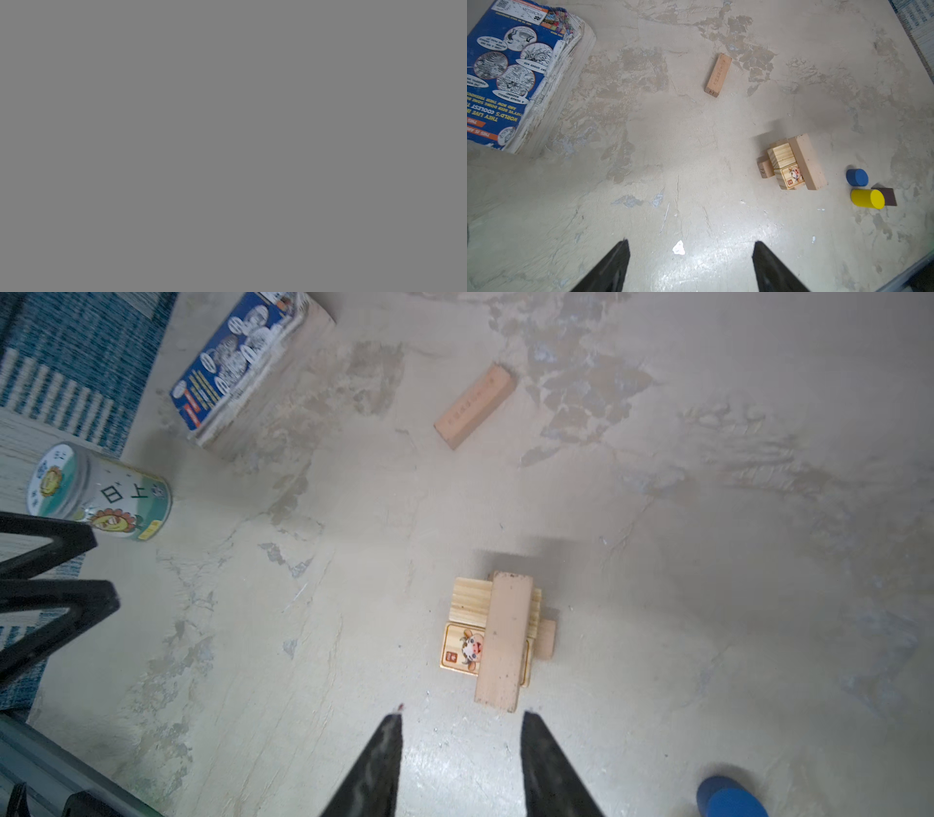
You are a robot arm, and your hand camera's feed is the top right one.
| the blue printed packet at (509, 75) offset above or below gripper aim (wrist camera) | 2.5 in up. |
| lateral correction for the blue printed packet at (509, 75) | Left. |
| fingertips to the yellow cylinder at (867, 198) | 14.1 in. |
